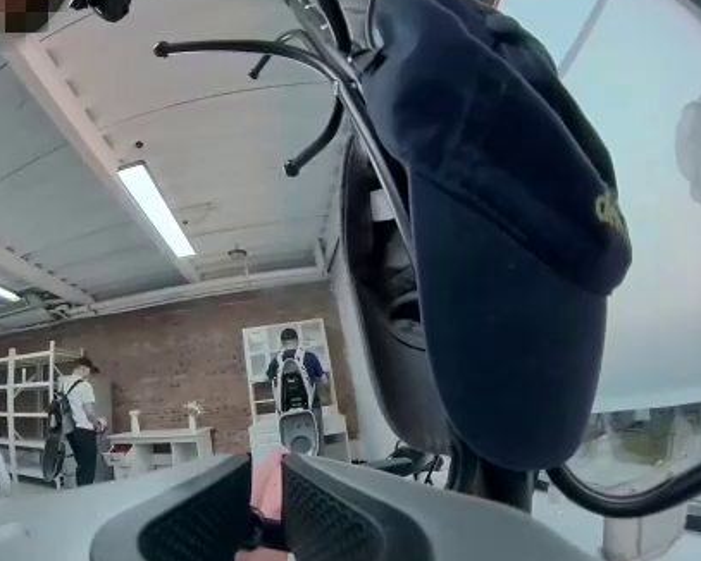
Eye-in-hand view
**Question:** Please report the distance between the lens and the spot at [381, 348]. (in metres) Number only.
**Answer:** 0.18

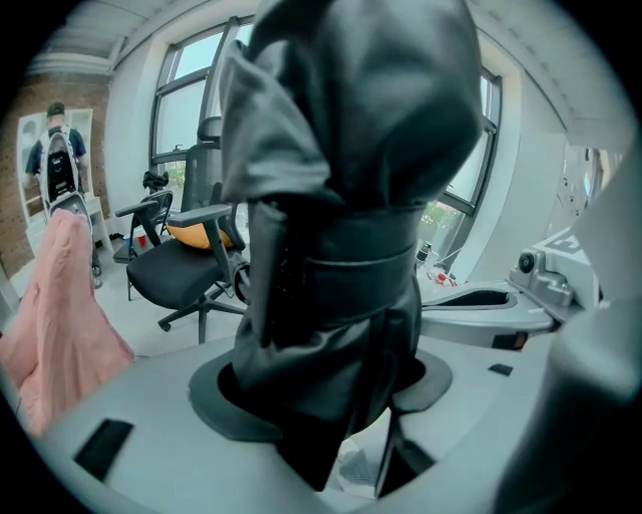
**Question:** Please report the distance between the lens and the spot at [262, 335]. (in metres) Number only.
**Answer:** 0.06

